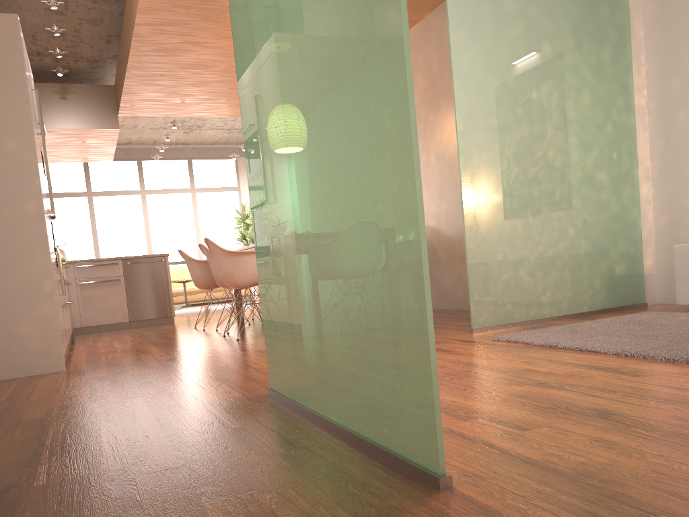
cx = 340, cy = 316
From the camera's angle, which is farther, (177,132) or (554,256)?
(177,132)

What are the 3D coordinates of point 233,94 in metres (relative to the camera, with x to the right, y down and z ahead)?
(-1.33, -2.78, 7.46)

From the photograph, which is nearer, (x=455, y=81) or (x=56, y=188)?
(x=455, y=81)

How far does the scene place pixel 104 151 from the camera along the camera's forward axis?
29.9ft

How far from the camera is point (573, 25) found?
409 cm

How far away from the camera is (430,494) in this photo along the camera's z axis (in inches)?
50.1

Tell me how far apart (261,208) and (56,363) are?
2.34m

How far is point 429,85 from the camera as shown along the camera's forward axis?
225 inches

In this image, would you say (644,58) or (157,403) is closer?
(157,403)

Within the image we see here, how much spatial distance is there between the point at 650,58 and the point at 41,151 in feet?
15.2

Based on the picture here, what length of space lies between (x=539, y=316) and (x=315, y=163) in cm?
276

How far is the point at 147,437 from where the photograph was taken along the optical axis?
6.49 feet

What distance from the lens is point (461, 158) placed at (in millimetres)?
3768

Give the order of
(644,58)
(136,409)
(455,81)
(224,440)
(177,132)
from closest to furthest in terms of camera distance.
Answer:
(224,440)
(136,409)
(455,81)
(644,58)
(177,132)

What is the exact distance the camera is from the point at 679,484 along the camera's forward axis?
1203 millimetres

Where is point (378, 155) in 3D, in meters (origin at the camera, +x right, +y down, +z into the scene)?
(0.09, -0.37, 1.38)

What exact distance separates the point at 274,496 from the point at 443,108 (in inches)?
195

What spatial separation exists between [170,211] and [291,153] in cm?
1120

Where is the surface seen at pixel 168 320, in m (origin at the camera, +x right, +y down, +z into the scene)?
(-2.19, 0.06, 7.57)

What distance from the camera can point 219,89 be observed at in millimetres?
7192

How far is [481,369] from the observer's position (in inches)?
103

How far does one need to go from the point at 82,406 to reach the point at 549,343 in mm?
2268

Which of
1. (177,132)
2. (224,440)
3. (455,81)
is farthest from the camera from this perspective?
(177,132)
